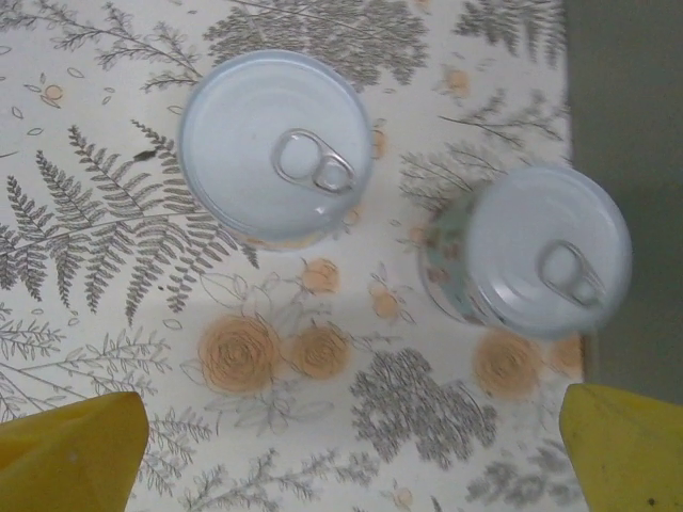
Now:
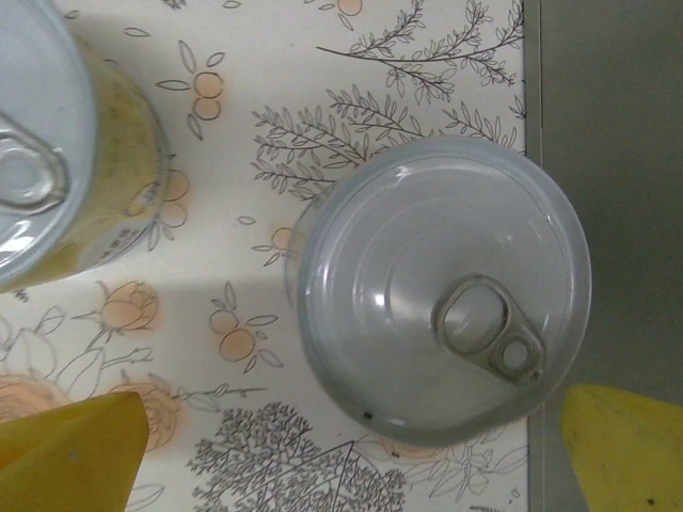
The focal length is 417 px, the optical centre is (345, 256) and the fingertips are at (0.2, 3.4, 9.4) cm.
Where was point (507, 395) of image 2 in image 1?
[580, 313]
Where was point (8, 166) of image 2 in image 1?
[329, 172]
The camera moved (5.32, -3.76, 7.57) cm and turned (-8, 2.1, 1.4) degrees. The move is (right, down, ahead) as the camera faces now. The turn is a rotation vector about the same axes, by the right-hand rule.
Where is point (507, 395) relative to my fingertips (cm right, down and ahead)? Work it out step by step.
In image 1: (580, 313)
Lens distortion: small
With the camera's turn undone = (580, 313) rotated by (8, -2.1, -1.4) degrees = (559, 248)
Parallax in y = 248 - 395 = -147 px
Pixels from centre = 248 - 256 = -8 px
Depth = (focal length * move down - pixels from centre * move ahead) / parallax = (417 * (-3.76) - (-8) * 7.57) / (-147) = (-1567.92 - (-60.56)) / (-147) = -1507.36 / (-147) = 10.3 cm
Right of the camera = (x - centre x) * depth / focal length = (507 - 345) * 10.3 / 417 = 4.0 cm
Down from the camera = (y - centre y) * depth / focal length = (395 - 256) * 10.3 / 417 = 3.4 cm
Offset = (right, down, depth) - fingertips = (4.0, 3.4, 10.3) - (0.2, 3.4, 9.4) = (3.8, 0.0, 0.9) cm
Would closing now pinch that exact spot? maybe
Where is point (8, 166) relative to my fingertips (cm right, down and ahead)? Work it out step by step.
In image 1: (329, 172)
Lens distortion: small
With the camera's turn undone = (329, 172) rotated by (8, -2.1, -1.4) degrees = (310, 110)
Parallax in x = 310 - 8 = 302 px
Pixels from centre = 310 - 345 = -35 px
Depth = (focal length * move right - pixels from centre * move ahead) / parallax = (417 * 5.32 - (-35) * 7.57) / 302 = (2218.44 - (-264.95)) / 302 = 2483.39 / 302 = 8.2 cm
Right of the camera = (x - centre x) * depth / focal length = (8 - 345) * 8.2 / 417 = -6.6 cm
Down from the camera = (y - centre y) * depth / focal length = (166 - 256) * 8.2 / 417 = -1.8 cm
Offset = (right, down, depth) - fingertips = (-6.6, -1.8, 8.2) - (0.2, 3.4, 9.4) = (-6.8, -5.2, -1.2) cm
Would closing now pinch that exact spot? no
